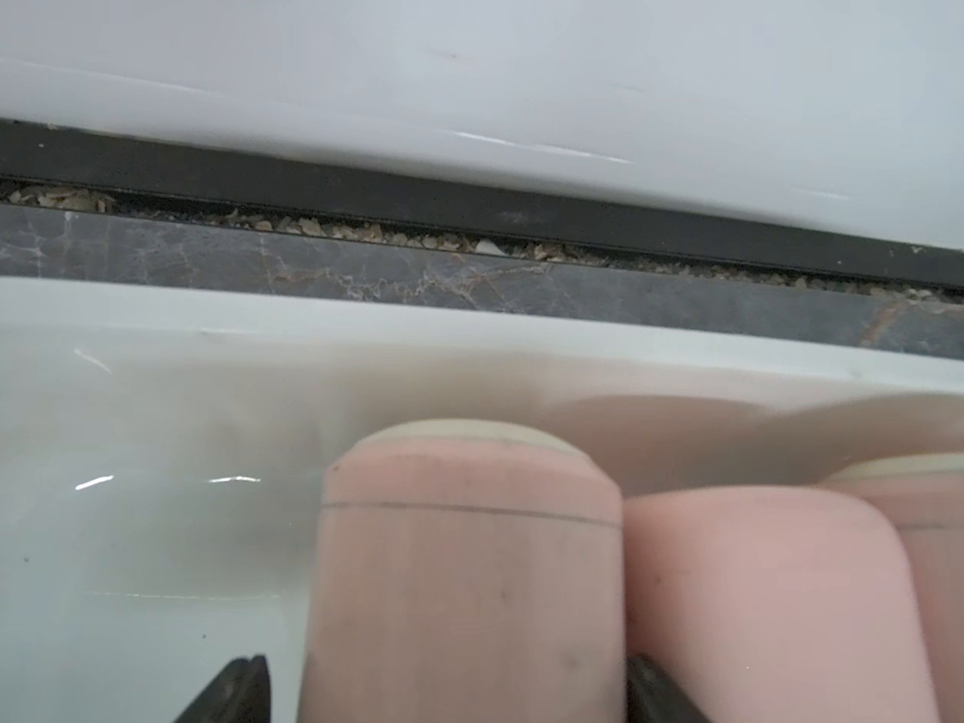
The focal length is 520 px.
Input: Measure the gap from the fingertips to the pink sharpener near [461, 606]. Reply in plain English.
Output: 1.2 inches away.
